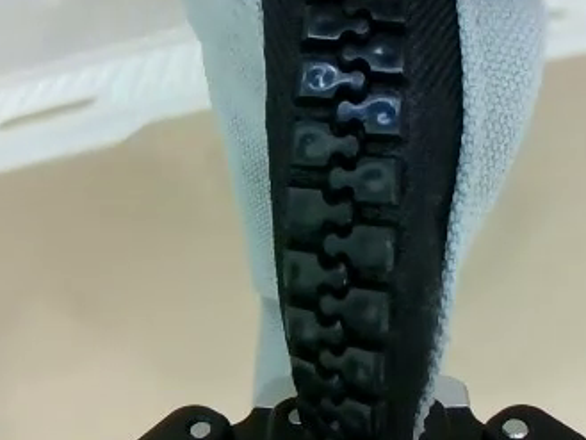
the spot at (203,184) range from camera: 35 centimeters
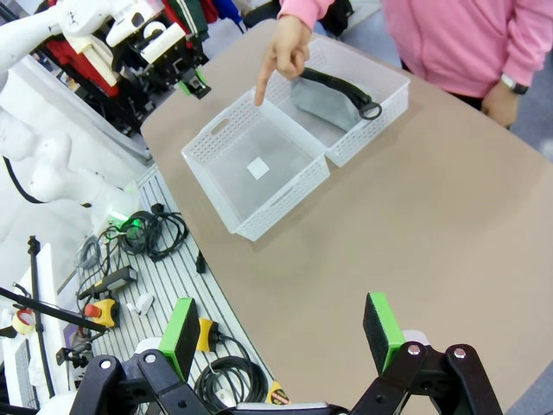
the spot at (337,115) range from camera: 59 centimeters
